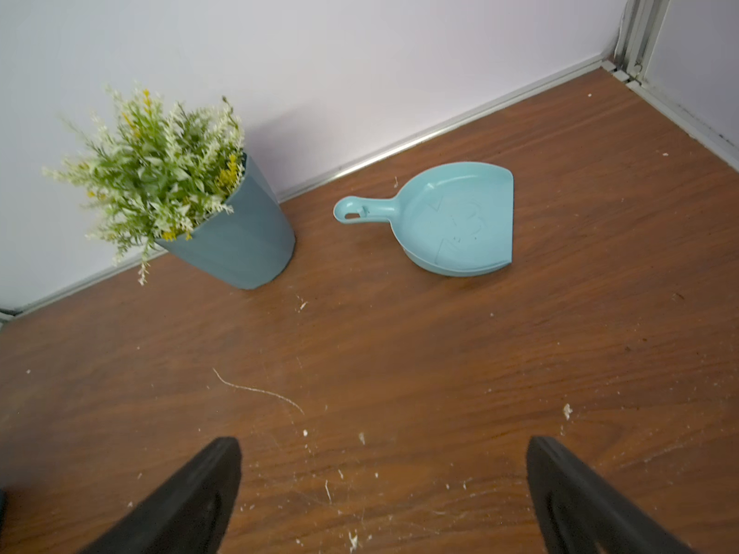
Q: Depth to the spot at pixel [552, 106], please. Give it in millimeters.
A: Somewhere near 419 millimeters.
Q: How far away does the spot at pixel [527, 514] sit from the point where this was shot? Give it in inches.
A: 8.4 inches.
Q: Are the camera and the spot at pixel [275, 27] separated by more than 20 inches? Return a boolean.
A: false
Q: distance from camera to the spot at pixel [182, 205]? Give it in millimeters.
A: Close to 290 millimeters.
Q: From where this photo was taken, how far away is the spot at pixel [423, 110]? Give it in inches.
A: I'd say 17.6 inches.
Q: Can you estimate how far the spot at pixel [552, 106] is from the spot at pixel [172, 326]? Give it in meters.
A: I'd say 0.591 meters.
